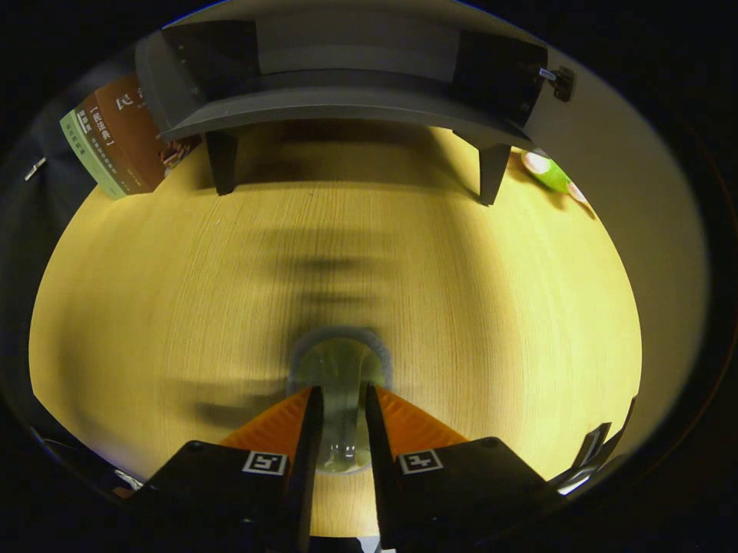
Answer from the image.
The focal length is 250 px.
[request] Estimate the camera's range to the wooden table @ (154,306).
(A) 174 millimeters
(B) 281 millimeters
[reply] A
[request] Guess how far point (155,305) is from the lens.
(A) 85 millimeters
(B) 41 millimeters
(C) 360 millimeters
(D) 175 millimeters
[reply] D
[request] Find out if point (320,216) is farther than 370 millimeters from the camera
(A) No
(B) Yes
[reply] A
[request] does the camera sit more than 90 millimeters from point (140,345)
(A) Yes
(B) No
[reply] A
